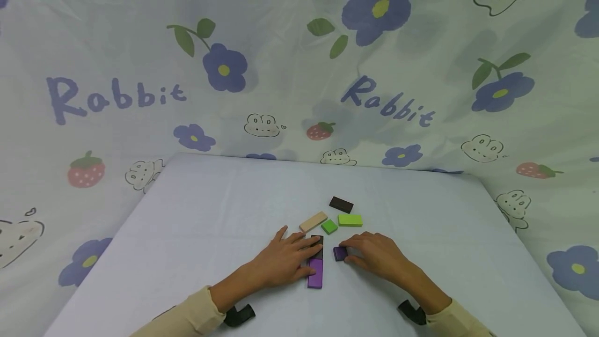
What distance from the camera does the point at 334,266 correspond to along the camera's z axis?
0.486 metres

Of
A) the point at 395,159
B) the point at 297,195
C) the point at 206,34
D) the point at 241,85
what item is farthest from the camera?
the point at 395,159

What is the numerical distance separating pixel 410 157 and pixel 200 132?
637 millimetres

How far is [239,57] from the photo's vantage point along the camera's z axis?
1.406ft

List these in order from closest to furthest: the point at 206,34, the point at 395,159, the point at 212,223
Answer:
the point at 206,34, the point at 212,223, the point at 395,159

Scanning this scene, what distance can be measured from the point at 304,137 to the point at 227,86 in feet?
0.788

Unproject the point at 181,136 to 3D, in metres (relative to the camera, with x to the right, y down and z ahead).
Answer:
(-0.373, -0.103, 0.639)

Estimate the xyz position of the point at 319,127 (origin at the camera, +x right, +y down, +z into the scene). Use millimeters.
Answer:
(28, -121, 586)

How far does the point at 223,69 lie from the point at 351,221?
1.600ft

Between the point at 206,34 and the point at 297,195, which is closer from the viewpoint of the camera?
the point at 206,34

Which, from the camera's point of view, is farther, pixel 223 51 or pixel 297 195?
pixel 297 195

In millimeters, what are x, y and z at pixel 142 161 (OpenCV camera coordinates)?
(-433, -20, 567)

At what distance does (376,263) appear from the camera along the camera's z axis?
1.345ft

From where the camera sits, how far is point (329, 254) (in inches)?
19.70

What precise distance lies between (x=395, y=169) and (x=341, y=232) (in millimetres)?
331

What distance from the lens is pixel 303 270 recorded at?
0.434 metres

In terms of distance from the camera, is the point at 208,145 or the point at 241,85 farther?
the point at 208,145

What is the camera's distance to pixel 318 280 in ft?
1.477

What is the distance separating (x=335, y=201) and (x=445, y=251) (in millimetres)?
295

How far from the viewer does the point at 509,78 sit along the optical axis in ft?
1.555

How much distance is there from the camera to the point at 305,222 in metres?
0.548

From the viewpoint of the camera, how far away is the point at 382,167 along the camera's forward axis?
731 mm

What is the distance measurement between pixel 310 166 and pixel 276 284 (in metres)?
0.409
